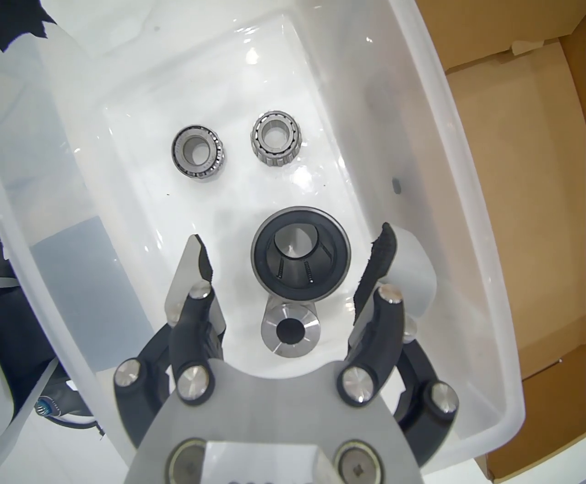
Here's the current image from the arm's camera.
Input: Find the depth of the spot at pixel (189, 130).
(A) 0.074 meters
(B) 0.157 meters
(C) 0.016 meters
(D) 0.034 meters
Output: B
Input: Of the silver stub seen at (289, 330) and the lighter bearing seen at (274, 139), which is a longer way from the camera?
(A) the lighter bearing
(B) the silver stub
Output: A
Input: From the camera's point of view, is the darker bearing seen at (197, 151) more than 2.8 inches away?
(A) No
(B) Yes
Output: B
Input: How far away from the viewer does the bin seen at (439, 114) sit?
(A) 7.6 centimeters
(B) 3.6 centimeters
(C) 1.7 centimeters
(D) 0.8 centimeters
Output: A
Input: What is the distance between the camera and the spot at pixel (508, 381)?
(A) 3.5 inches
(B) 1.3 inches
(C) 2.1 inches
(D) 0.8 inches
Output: A
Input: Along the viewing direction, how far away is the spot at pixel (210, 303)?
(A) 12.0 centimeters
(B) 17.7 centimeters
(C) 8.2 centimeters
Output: C
